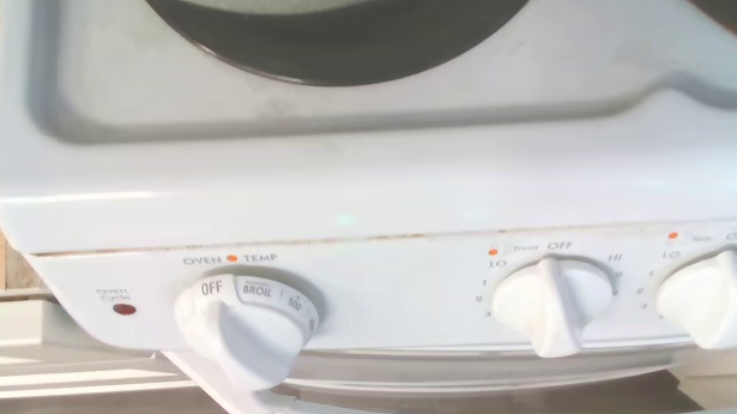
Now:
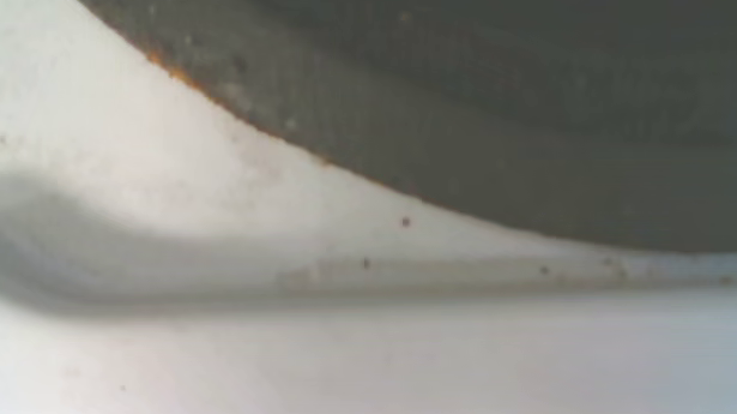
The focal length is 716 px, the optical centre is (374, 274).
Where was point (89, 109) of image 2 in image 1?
[707, 47]
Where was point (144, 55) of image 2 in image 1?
[728, 26]
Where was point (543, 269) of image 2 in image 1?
out of view
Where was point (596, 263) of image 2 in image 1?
out of view
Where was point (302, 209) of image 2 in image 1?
out of view
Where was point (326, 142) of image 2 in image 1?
out of view
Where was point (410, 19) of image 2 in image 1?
out of view
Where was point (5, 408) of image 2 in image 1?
[710, 139]
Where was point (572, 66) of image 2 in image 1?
out of view
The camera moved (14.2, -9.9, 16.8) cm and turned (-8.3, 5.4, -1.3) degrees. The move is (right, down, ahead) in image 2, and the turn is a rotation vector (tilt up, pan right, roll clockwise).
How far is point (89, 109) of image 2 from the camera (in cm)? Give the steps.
In image 1: (707, 47)
Lens distortion: small
With the camera's turn undone = (707, 47) rotated by (8.3, -5.4, 1.3) degrees = (651, -54)
Shift in x = 651 - 89 = 562 px
Pixels from centre = 651 - 374 = 277 px
Depth = (focal length × move right - pixels from centre × move ahead) / shift = (716 × 14.2 - 277 × 16.8) / 562 = (10167.2 - 4653.6) / 562 = 5513.6 / 562 = 9.8 cm
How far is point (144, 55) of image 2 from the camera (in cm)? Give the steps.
In image 1: (728, 26)
Lens distortion: small
With the camera's turn undone = (728, 26) rotated by (8.3, -5.4, 1.3) degrees = (673, -76)
Shift in x = 673 - 144 = 529 px
Pixels from centre = 673 - 374 = 299 px
Depth = (focal length × move right - pixels from centre × move ahead) / shift = (716 × 14.2 - 299 × 16.8) / 529 = (10167.2 - 5023.2) / 529 = 5144 / 529 = 9.7 cm
